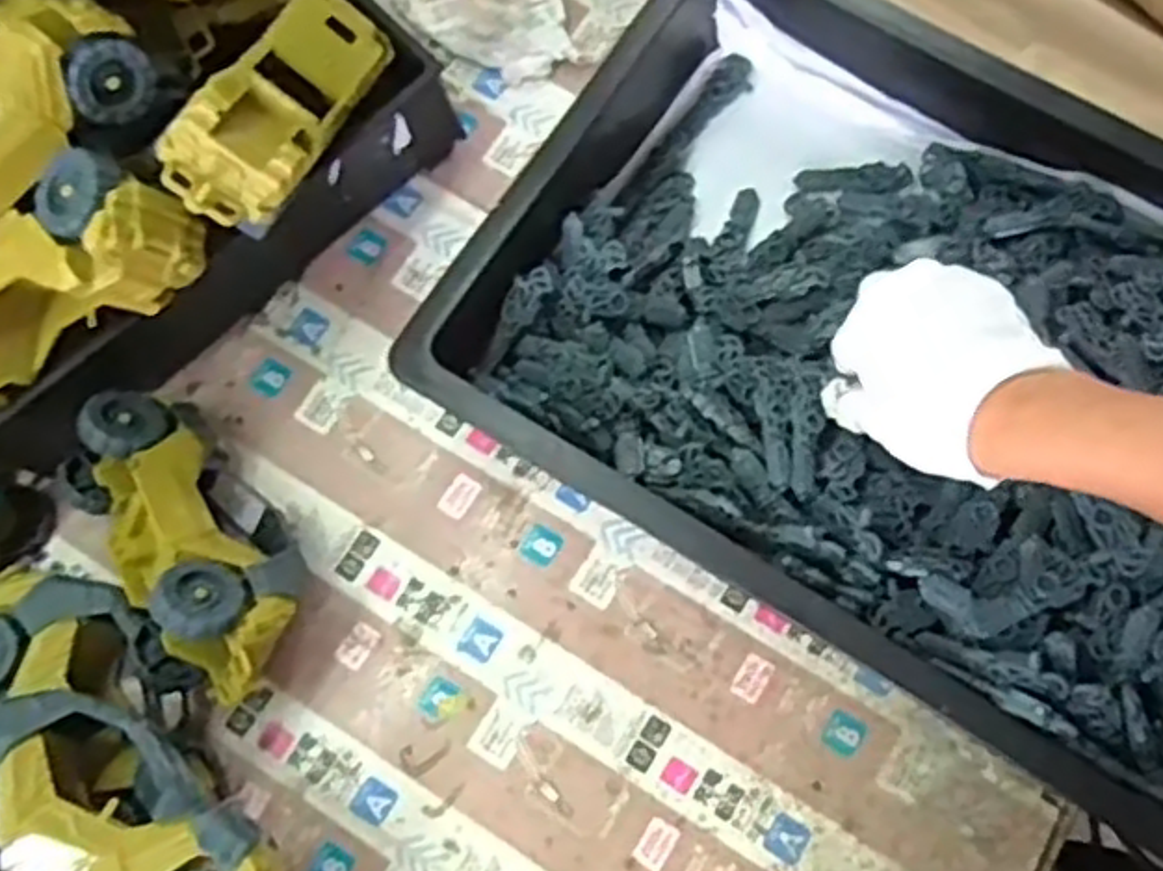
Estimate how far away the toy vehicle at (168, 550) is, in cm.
52.6
